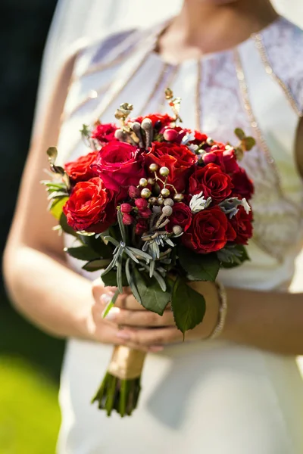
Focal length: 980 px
At what distance from the camera does the cream ribbon wrap at [126, 362] appear? Tell me briefly.
110.2 cm.
Which lies at a shorter distance from the camera: the bouquet or the bouquet handle? Answer in a sentence.
That would be the bouquet.
Teleop here, how wide is the bouquet so I can set the jaws? Answer in a sentence.
I'd say 20.5 cm.
What's the as-the-crow-flies distance from the cream ribbon wrap at [126, 362] to the bouquet at [151, 220]? Tell me briefly.
21.3 cm or so.
width check, the cream ribbon wrap at [126, 362] vs 2 cm: is it wider
True or false?
true
how long is the bouquet actually, not in the image
Answer in a sentence.
I'd say 33.0 cm.
Let me know whether the bouquet handle exceeds 2 cm in width. True or false?
true
